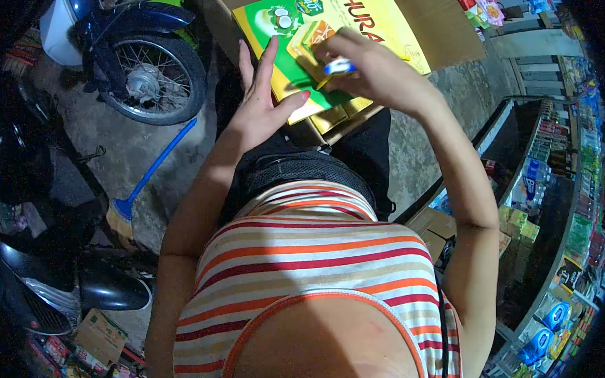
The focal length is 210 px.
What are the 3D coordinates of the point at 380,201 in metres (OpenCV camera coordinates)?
(0.197, 0.031, 0.506)

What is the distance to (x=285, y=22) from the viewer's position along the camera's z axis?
0.771 feet

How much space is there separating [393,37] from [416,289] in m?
0.376

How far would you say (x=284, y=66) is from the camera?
0.252 metres

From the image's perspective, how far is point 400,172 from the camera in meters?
1.141

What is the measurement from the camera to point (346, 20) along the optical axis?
253 mm

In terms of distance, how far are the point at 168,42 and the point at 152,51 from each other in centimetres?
7.7

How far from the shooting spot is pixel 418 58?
0.289 metres

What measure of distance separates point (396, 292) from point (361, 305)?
0.035 metres

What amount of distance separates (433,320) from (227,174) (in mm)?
292

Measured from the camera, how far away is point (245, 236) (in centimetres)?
17.7

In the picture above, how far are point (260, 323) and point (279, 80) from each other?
27.6 cm

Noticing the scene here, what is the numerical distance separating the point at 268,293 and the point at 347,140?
425 mm

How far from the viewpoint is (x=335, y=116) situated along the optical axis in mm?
352

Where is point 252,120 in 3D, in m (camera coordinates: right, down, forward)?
(-0.060, -0.081, 0.237)

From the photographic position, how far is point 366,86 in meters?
0.202

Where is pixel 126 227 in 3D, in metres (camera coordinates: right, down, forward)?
(-1.005, 0.220, 0.880)

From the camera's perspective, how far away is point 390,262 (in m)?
0.171
